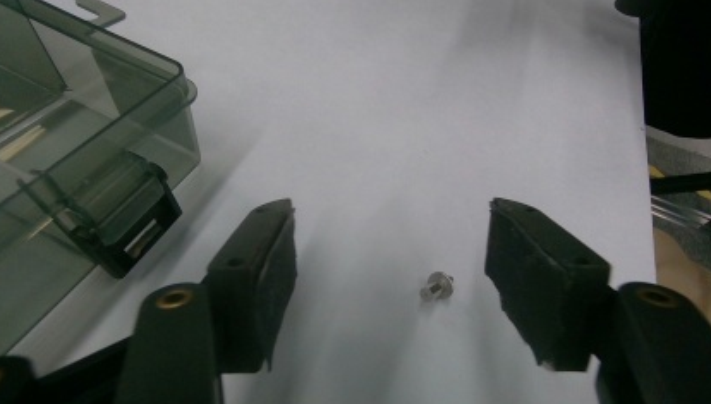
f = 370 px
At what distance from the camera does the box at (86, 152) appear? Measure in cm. Approximately 8.7 centimeters.
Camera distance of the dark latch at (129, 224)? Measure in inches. The dark latch at (129, 224) sits about 3.9 inches away.
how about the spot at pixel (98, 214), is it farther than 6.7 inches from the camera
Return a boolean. False
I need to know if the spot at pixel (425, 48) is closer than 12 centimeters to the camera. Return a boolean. False
